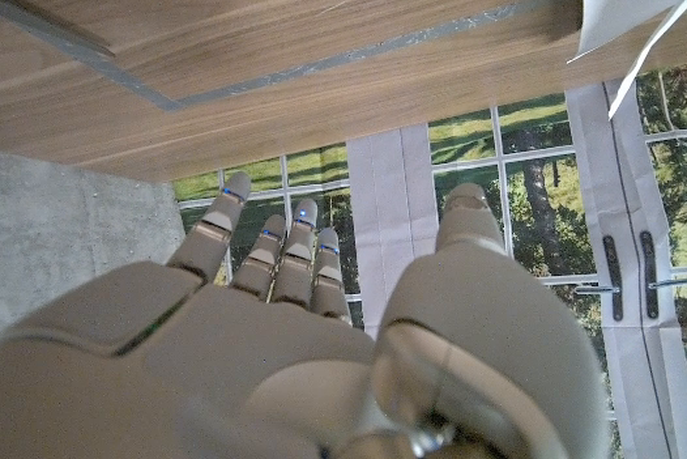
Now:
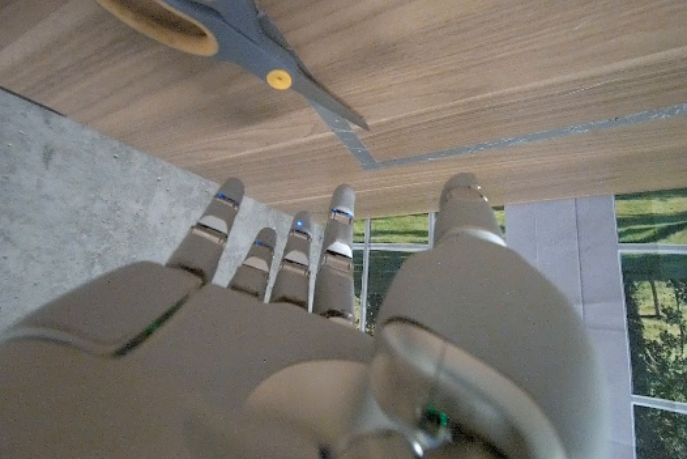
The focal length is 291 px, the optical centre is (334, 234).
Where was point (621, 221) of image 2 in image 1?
[433, 146]
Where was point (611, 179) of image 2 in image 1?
[415, 108]
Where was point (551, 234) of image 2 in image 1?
[384, 164]
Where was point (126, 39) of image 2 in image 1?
out of view
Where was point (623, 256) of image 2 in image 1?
[435, 176]
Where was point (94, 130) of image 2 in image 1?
out of view
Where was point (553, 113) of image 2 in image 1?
[320, 36]
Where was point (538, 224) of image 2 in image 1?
[374, 156]
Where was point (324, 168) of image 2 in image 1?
[111, 111]
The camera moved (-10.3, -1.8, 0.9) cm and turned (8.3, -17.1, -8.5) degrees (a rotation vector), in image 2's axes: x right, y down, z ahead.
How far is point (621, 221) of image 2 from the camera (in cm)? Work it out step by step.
Same point in image 1: (433, 146)
Lens distortion: small
Without the rotation = (433, 146) rotated by (-8.3, 17.1, 8.5) degrees = (550, 204)
Disparity in x = 550 - 621 = -71 px
Pixels from centre = 550 - 334 = 216 px
Depth = (focal length * move right - pixels from centre * move ahead) / disparity = (291 * (-10.3) - 216 * 0.9) / (-71) = (-2997.3 - 194.4) / (-71) = -3191.7 / (-71) = 45.0 cm
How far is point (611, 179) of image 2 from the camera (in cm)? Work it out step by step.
Same point in image 1: (415, 108)
Lens distortion: small, but non-square pixels can throw off triangulation
Depth by eye: about 39.6 cm
